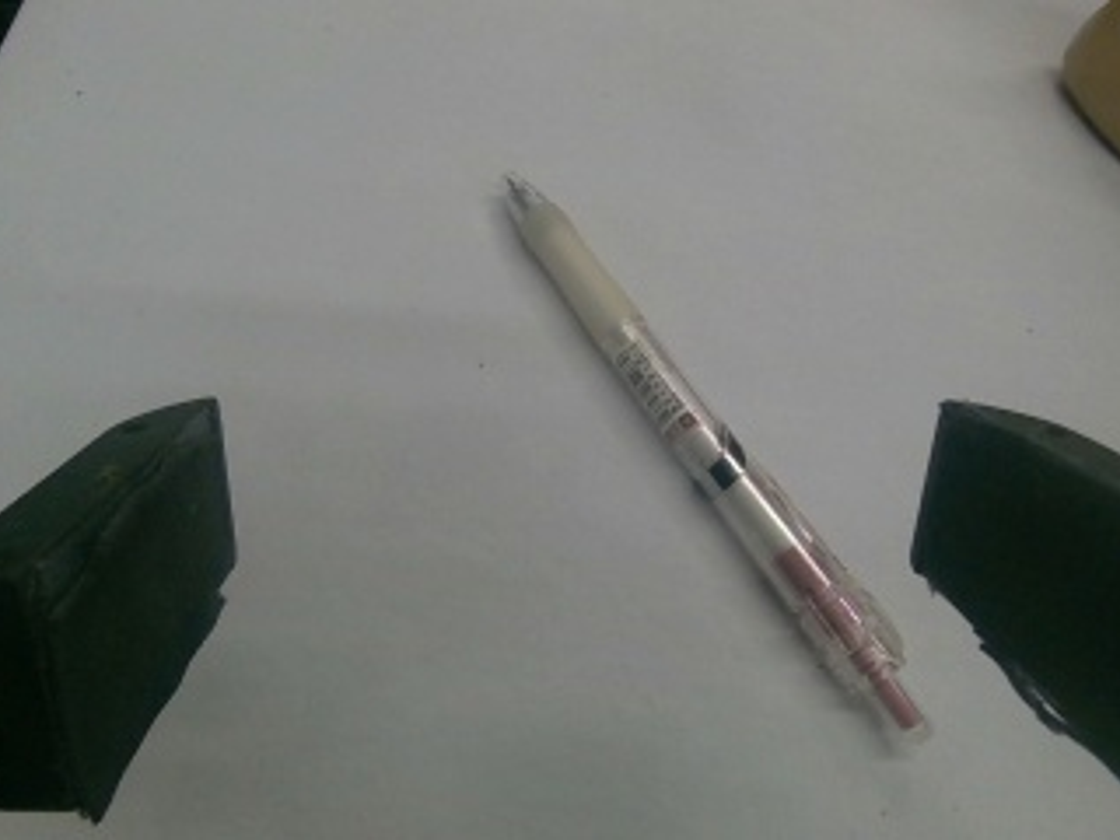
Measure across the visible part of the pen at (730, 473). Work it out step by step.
Real size ≈ 15.3 cm
Opposite edges: (508, 177), (928, 737)
Size in pixels = √((928 − 508)² + (737 − 177)²) = 700 px
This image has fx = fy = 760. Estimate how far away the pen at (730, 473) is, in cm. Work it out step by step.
Depth = focal length × real size ÷ size in pixels = 760 × 15.3 ÷ 700 = 16.6 cm
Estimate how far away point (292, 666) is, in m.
0.12
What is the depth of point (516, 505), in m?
0.15
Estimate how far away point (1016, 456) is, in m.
0.08
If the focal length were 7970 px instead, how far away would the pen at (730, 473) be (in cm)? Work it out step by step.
Depth = focal length × real size ÷ size in pixels = 7970 × 15.3 ÷ 700 = 174.2 cm
